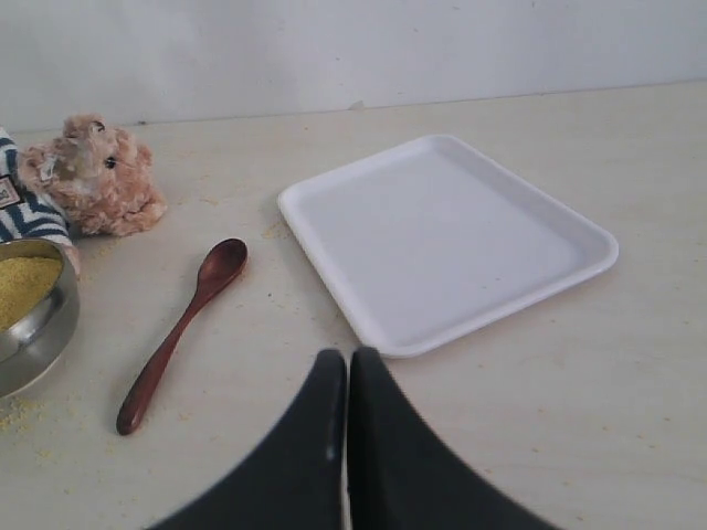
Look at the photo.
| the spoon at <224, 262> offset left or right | 4 inches to the left. |
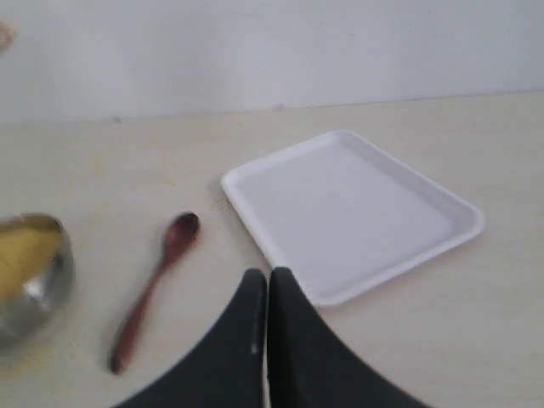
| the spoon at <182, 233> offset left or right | 4 inches to the left. |
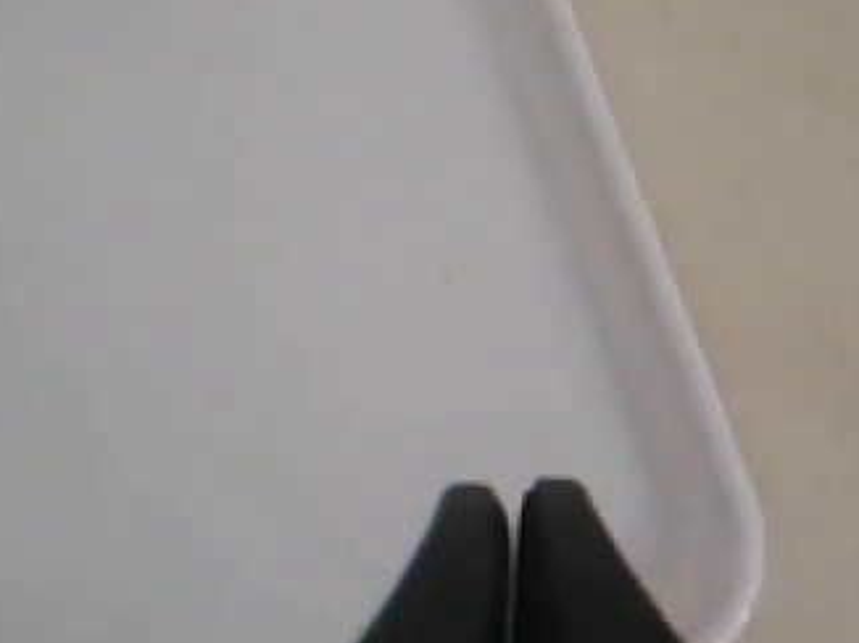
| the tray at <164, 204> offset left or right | 3 inches to the left. |
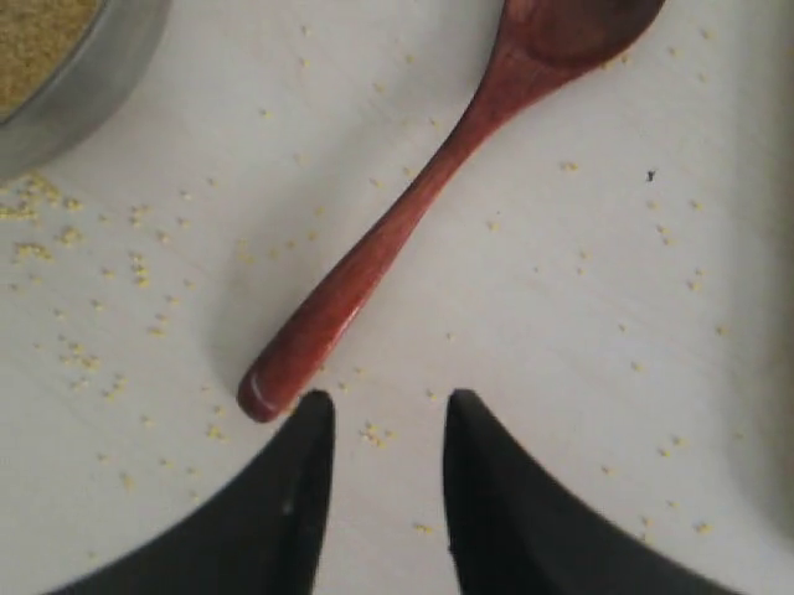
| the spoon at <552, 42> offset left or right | 2 inches to the right. |
